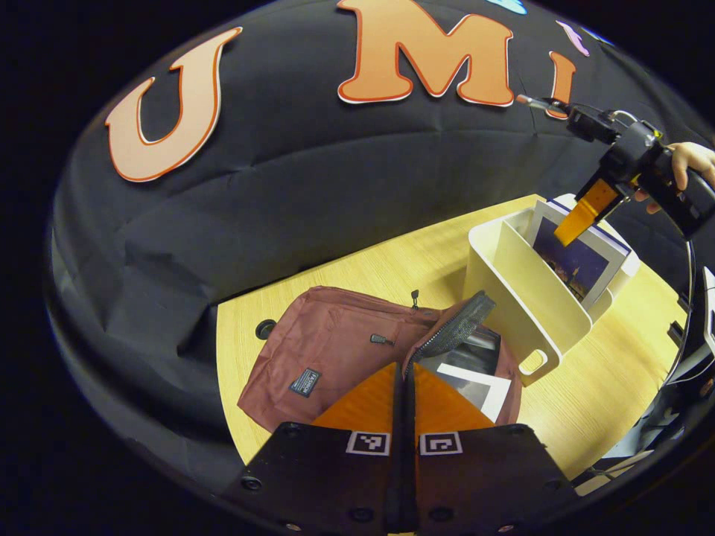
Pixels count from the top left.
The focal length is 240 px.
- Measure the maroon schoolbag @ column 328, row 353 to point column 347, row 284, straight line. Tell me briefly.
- The maroon schoolbag @ column 328, row 353 and point column 347, row 284 are 213 mm apart.
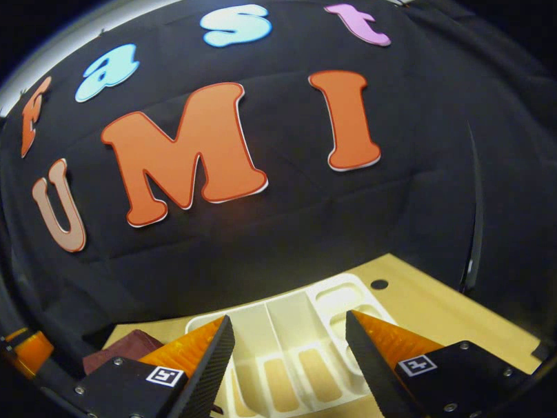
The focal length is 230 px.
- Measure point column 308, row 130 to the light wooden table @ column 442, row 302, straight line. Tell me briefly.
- Point column 308, row 130 and the light wooden table @ column 442, row 302 are 612 mm apart.
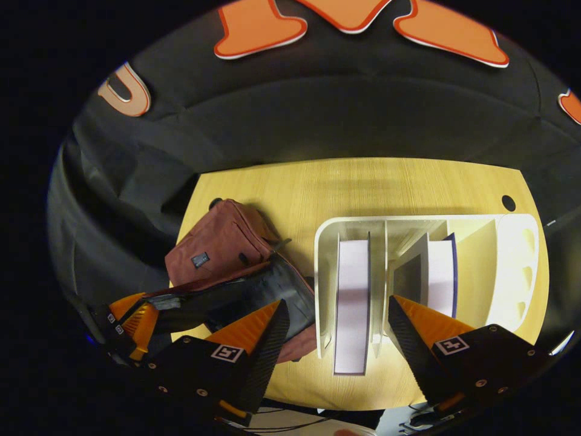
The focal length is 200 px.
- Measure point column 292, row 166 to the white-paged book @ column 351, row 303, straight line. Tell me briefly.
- Point column 292, row 166 and the white-paged book @ column 351, row 303 are 491 mm apart.
